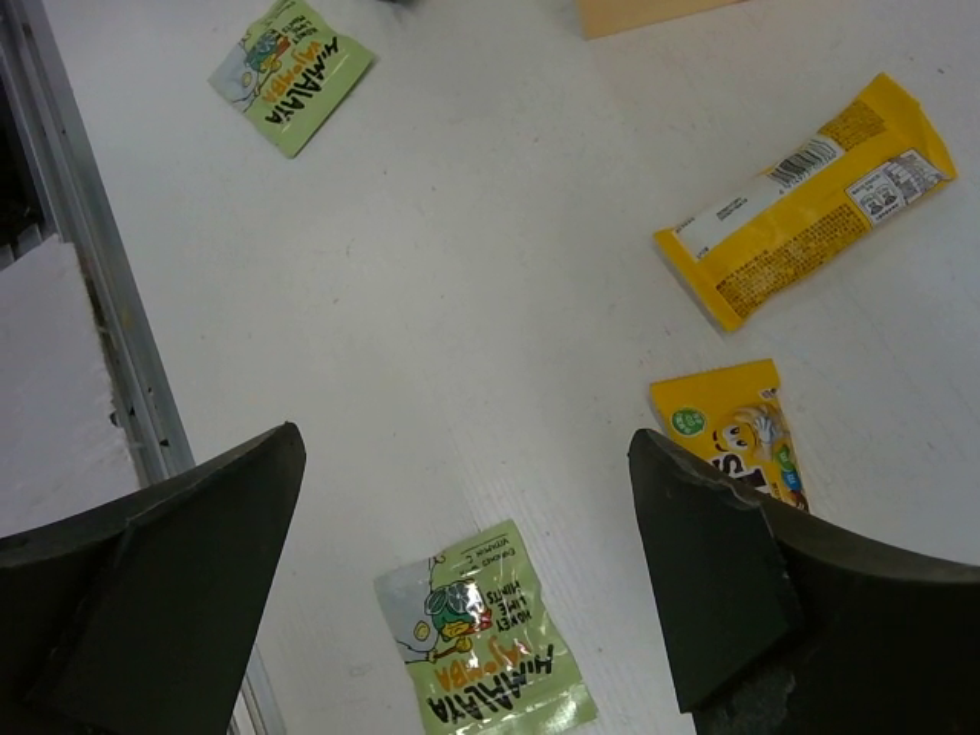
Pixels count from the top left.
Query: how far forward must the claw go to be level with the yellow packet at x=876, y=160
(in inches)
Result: approx. 7.2 inches
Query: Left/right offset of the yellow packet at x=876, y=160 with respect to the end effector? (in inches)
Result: right 7.6 inches
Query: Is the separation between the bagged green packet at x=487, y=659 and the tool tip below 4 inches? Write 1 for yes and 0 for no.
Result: 0
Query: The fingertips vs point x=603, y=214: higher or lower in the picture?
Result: lower
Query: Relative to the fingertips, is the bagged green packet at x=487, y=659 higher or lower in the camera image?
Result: lower
